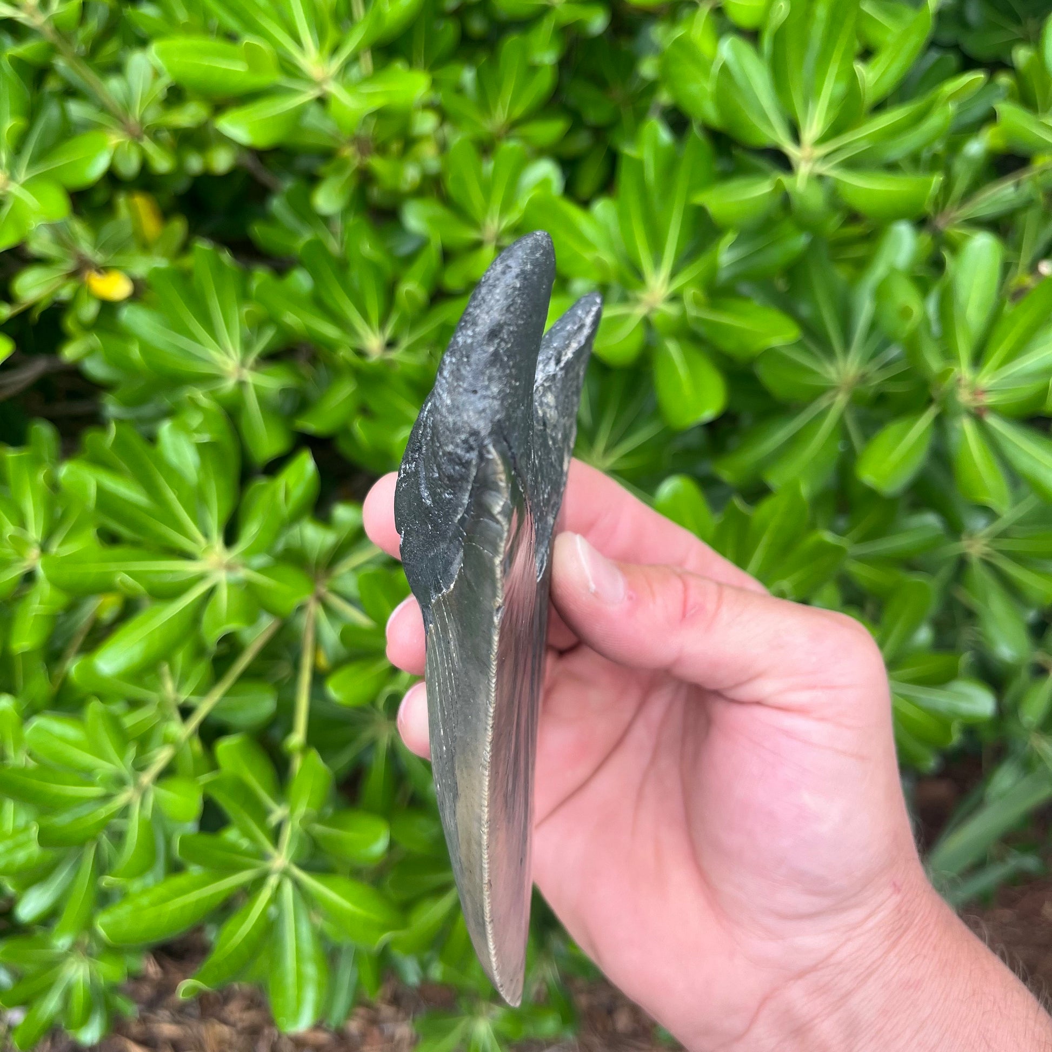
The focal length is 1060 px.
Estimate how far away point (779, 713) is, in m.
0.296
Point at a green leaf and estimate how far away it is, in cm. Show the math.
Location: (168, 907)
Edges: (103, 932), (253, 873)
Span in pixels = sqrt((253 - 103)**2 + (932 - 873)**2) = 161 px
Physical span ~ 4.7 cm
Depth = focal length * physical span / span in pixels = 1060 * 4.7 / 161 = 30.9 cm
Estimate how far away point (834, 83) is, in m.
0.301
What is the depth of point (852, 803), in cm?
29.8
